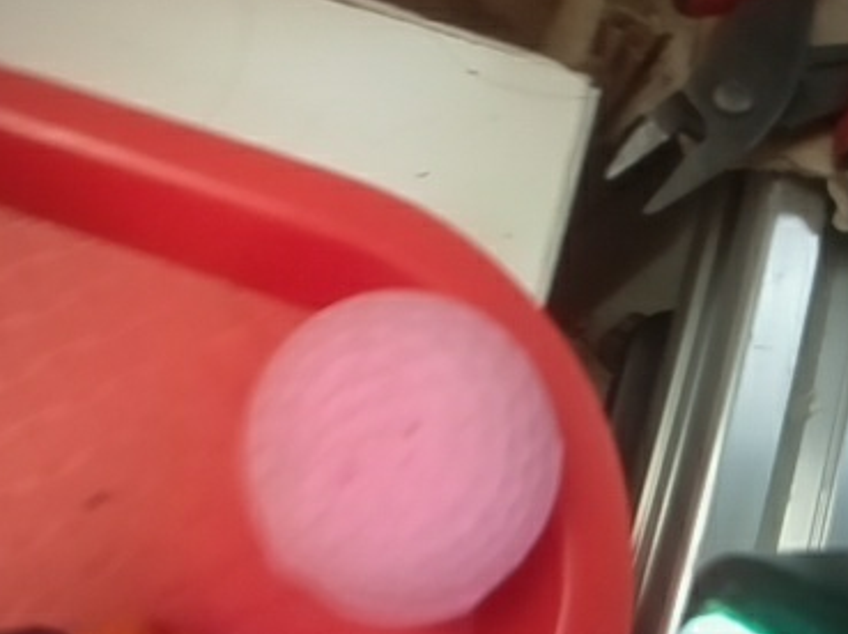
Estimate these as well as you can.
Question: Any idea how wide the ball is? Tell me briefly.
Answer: Roughly 4.0 centimetres.

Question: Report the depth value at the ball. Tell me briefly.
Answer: About 8.7 centimetres from the camera.

